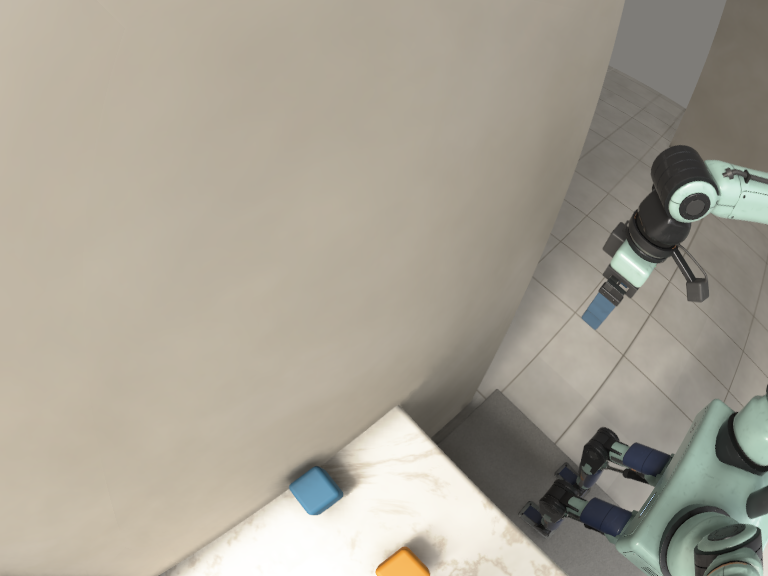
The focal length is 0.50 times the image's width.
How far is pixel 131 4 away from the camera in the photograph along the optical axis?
83 mm

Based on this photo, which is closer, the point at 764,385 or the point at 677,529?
the point at 677,529

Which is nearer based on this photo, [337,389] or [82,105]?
[82,105]

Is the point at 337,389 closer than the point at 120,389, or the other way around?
the point at 120,389

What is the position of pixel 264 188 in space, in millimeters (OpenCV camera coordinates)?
(-59, -50, 180)

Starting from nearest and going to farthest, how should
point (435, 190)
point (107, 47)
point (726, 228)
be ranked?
point (107, 47) → point (435, 190) → point (726, 228)

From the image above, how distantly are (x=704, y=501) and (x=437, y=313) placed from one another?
62.8cm

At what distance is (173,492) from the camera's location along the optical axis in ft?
1.030

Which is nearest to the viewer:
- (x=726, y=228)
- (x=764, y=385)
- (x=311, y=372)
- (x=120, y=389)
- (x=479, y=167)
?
(x=120, y=389)

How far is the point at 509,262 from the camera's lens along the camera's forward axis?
54.4 cm

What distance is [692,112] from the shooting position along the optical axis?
6.511 feet

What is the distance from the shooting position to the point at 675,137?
2.230m

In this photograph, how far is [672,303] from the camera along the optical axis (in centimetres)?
158.0

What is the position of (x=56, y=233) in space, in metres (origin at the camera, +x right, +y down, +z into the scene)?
(-0.132, -0.022, 0.114)

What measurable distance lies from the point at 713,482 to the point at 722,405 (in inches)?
7.23

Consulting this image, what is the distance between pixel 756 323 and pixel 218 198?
2.576 m

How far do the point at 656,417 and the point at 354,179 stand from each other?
5.607 feet

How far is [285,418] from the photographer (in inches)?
14.71

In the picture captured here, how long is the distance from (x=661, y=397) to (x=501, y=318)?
1.206 metres

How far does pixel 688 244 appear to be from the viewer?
1.782 meters

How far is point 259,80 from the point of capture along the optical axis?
0.139 metres

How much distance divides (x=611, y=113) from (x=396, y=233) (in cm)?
326.0

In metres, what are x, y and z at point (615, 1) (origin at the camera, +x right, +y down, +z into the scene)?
(0.239, -0.296, 0.266)
